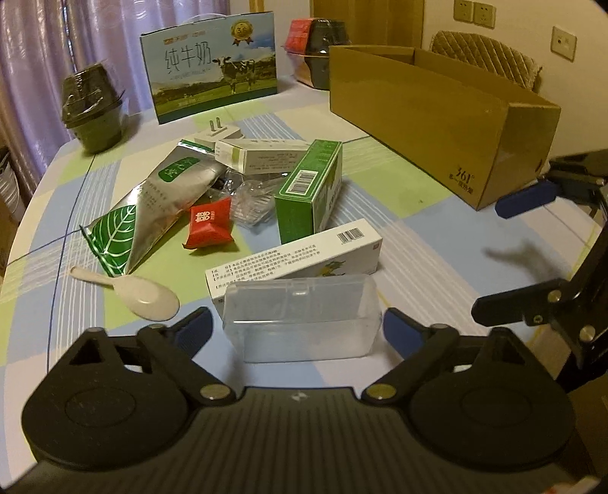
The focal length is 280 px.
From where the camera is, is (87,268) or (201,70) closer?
(87,268)

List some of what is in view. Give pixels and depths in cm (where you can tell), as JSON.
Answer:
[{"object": "plug adapter", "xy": [219, 131], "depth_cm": 36.9}, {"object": "white medicine box", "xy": [296, 258], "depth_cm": 18.6}, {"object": "clear plastic case", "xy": [302, 317]}, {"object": "checked tablecloth", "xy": [418, 232], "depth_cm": 25.4}]

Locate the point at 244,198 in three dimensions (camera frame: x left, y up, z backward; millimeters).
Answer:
(52, 41, -266)

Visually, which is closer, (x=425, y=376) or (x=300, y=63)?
(x=425, y=376)

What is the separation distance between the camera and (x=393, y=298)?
0.668 ft

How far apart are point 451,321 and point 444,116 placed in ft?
0.712

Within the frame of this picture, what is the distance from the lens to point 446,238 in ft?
0.810

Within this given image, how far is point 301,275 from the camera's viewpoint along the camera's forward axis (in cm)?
18.5

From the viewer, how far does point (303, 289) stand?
14.2cm

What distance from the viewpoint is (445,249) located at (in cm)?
23.7

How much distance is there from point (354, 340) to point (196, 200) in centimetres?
21.9

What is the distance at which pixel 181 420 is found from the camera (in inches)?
1.88

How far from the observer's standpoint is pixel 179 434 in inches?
1.73

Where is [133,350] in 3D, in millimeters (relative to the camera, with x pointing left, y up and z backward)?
(58, -38, -82)

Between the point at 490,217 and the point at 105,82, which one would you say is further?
the point at 105,82

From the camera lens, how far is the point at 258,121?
0.463m

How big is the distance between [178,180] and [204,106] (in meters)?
0.338

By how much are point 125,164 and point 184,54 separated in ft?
0.799
